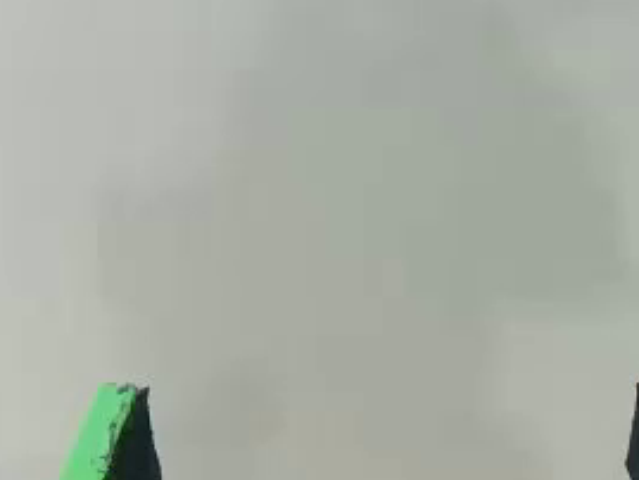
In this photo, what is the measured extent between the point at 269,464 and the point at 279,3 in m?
0.144

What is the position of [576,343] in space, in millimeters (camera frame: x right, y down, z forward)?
(75, 31, 246)

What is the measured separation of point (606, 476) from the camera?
0.798 feet

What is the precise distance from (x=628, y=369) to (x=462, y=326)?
0.169 ft

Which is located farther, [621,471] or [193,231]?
[193,231]

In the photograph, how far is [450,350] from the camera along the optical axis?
253 mm

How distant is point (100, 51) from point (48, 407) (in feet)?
0.392

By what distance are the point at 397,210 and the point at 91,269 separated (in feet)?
0.331

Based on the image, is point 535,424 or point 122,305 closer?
point 535,424

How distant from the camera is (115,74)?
27.4cm

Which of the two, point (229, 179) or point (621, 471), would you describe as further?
point (229, 179)

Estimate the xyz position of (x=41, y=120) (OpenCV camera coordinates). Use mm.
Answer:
(-94, -39, 279)

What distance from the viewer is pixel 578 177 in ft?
0.809

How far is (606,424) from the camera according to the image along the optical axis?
244mm

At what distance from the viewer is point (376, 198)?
25.8 cm

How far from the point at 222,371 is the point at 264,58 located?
9.8cm

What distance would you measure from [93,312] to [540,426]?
0.474ft

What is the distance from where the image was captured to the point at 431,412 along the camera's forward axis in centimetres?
25.4

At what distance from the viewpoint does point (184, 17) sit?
27.0 cm

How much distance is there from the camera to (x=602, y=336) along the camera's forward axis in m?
0.244

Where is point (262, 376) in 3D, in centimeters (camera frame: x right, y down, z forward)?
(-1.8, 4.2, 26.3)
